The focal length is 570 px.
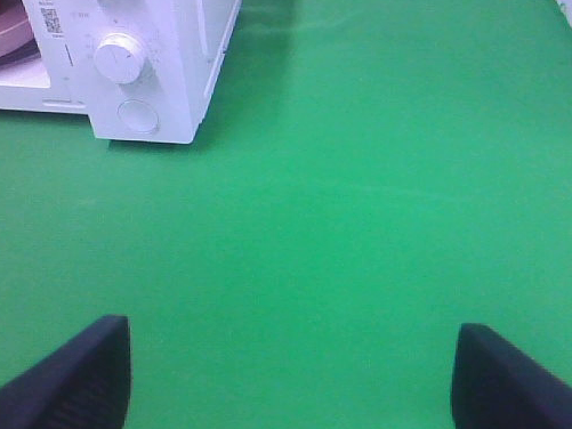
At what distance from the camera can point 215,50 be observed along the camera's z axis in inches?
23.34

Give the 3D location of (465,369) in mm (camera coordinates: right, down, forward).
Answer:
(37, 32, 116)

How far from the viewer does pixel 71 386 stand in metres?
0.089

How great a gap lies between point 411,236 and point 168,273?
19.8 centimetres

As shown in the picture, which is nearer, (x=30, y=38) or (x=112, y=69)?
(x=112, y=69)

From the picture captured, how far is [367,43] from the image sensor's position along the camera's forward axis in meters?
0.678

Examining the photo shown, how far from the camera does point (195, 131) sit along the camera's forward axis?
56.5cm

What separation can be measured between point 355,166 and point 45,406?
465 mm

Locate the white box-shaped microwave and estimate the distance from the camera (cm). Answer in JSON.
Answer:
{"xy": [178, 26], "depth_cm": 45.9}

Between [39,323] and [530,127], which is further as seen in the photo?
[530,127]

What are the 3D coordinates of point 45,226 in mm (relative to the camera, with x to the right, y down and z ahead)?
(-199, 10, 479)

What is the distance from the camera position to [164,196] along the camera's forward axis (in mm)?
503

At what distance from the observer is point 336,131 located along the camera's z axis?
56.5 centimetres

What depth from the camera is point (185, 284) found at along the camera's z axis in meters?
0.436

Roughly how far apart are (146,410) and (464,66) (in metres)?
0.493

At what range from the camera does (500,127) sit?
566mm

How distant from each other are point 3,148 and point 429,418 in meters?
0.445

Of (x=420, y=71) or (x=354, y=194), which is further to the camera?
(x=420, y=71)
